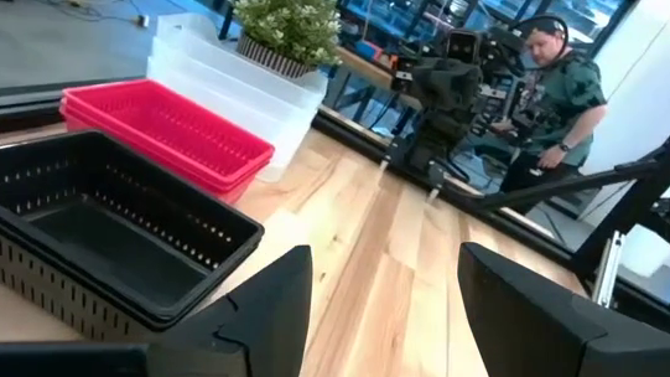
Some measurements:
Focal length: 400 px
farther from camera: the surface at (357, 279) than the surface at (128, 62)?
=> No
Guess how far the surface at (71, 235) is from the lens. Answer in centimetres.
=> 29.3 centimetres
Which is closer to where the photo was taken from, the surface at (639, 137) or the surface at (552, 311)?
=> The surface at (552, 311)
